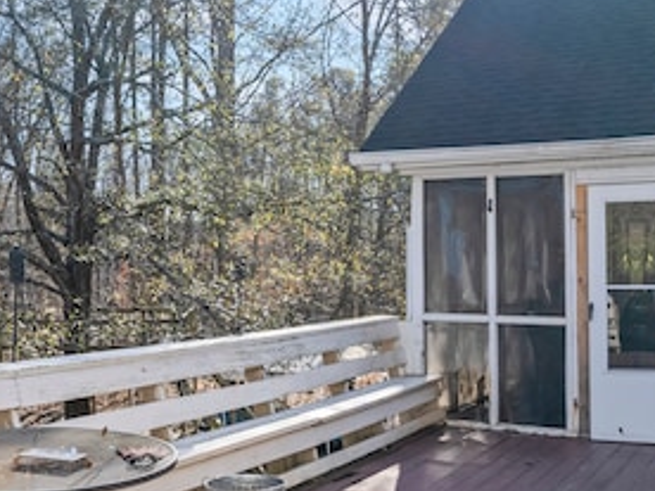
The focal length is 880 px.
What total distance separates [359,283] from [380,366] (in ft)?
17.0

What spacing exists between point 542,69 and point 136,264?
12.7 ft

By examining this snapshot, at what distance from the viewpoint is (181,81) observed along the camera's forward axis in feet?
28.5

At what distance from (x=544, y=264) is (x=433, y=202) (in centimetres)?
99

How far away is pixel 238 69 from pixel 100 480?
27.3 feet

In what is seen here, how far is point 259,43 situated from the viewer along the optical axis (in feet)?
34.1

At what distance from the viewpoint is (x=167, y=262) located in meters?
7.82

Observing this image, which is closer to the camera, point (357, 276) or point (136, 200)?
point (136, 200)

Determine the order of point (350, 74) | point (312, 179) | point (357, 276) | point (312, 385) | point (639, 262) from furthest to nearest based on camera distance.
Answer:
point (350, 74) → point (357, 276) → point (312, 179) → point (639, 262) → point (312, 385)

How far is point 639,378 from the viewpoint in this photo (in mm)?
6722

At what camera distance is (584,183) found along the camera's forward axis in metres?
6.83

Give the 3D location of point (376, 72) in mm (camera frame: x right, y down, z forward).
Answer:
(715, -2710, 14177)

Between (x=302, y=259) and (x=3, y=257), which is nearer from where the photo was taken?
(x=3, y=257)

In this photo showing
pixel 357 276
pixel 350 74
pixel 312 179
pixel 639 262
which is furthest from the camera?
pixel 350 74

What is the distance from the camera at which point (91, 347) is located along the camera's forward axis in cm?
764

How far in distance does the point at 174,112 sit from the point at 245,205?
105cm

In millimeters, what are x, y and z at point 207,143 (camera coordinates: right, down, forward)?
(-1074, -905, 7792)

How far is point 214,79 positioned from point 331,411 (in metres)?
3.99

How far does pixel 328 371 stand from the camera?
19.5ft

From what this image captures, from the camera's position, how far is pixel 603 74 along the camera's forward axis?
24.6 feet

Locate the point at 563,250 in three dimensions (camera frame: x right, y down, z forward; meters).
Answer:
(1.71, 0.04, 6.87)

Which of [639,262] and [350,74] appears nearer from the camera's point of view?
[639,262]

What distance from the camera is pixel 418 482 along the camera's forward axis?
5.47 metres
